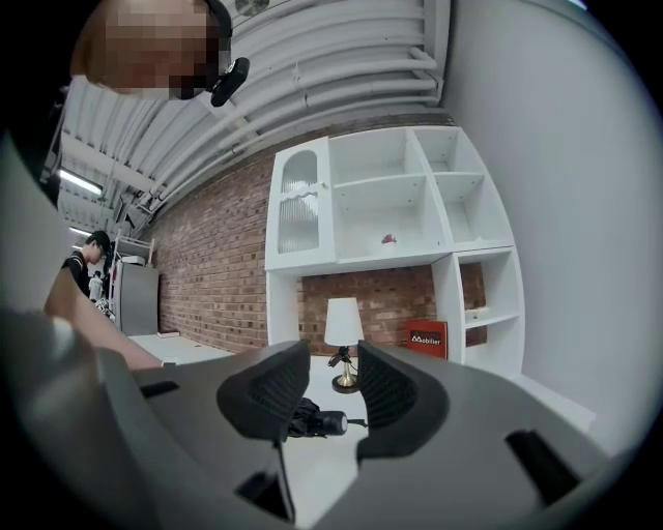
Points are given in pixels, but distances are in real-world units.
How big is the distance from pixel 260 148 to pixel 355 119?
97.4 cm

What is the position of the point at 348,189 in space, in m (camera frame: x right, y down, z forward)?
(0.061, -0.320, 0.634)

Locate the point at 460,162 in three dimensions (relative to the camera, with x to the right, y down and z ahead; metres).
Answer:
(0.668, -0.544, 0.608)

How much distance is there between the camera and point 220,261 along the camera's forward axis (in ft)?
3.770

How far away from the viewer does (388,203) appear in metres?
0.742

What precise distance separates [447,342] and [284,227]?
800 mm

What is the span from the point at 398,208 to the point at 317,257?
20.90 inches

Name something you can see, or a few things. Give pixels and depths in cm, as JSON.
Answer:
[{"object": "lamp", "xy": [343, 333], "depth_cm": 55.5}]

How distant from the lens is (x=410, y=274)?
2.532 feet

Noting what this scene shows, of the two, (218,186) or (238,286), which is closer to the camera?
(238,286)

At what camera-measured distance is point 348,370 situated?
582 mm

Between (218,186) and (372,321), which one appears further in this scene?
(218,186)

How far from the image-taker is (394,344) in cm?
73.1

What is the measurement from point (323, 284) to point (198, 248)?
138.4 centimetres

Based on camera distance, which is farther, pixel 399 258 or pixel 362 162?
pixel 362 162

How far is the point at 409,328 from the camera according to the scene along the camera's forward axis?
2.061 ft

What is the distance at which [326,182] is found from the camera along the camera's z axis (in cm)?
60.6

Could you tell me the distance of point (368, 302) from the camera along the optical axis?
80.3cm
